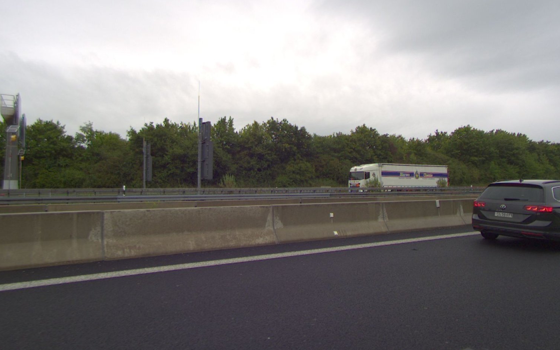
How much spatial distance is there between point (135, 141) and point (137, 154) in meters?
2.10

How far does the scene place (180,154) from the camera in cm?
5790

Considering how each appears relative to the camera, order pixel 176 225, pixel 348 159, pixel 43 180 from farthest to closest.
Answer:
pixel 348 159 → pixel 43 180 → pixel 176 225

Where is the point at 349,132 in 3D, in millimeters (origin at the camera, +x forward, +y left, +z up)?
(76327, -13993, 8359)

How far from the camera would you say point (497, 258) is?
7.45 m

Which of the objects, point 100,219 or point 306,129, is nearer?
point 100,219

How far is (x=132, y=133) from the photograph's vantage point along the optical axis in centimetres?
5537

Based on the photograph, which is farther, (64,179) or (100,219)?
(64,179)

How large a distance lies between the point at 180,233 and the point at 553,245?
7424mm

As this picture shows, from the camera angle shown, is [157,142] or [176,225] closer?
[176,225]

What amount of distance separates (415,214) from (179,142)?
2011 inches

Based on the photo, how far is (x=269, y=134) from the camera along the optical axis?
64.6 meters

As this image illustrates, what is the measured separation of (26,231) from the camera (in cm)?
548

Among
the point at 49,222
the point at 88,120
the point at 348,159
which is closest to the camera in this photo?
the point at 49,222

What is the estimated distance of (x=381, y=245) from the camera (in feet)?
25.3

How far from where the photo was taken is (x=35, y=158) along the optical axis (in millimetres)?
51398

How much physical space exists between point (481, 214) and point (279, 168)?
2190 inches

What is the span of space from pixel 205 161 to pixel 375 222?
16.7m

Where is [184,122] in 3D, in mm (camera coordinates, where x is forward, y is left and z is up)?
(62970, 16673, 8829)

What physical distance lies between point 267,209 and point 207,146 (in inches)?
676

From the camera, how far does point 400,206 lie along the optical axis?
1060 cm

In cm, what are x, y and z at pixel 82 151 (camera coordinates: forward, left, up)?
(5436, 3034, 353)

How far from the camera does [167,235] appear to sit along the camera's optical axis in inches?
262
